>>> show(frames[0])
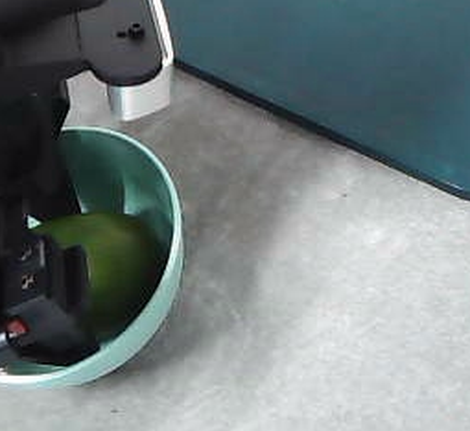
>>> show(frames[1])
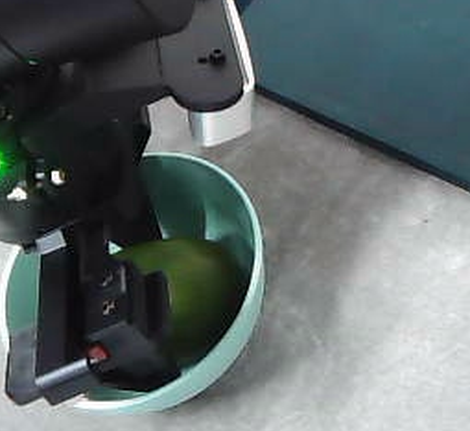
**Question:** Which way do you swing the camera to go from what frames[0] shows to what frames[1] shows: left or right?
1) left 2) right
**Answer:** 1) left

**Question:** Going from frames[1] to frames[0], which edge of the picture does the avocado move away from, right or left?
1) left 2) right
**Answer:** 2) right

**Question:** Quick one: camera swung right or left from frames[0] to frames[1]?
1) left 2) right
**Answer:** 1) left

